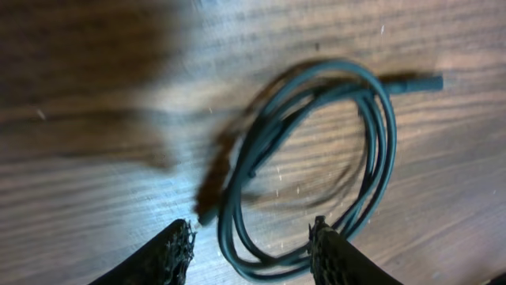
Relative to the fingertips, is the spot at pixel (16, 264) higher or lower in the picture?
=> Lower
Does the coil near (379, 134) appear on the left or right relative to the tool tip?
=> Right
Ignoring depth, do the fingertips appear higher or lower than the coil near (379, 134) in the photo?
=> Lower
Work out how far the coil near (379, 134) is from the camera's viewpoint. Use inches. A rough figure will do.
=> 5 inches
